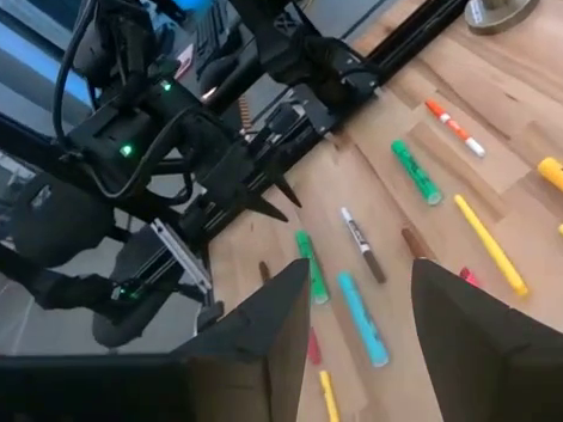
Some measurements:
Which direction and how far sideways to align the fingertips with the yellow marker seen at column 491, row 246? Report lengths in meters. Digits only. Use signs: + is right. Answer: +0.148
Estimate the distance between the fingertips and the green marker seen at column 430, row 193. Report lengths in meters. Digits only. Answer: 0.361
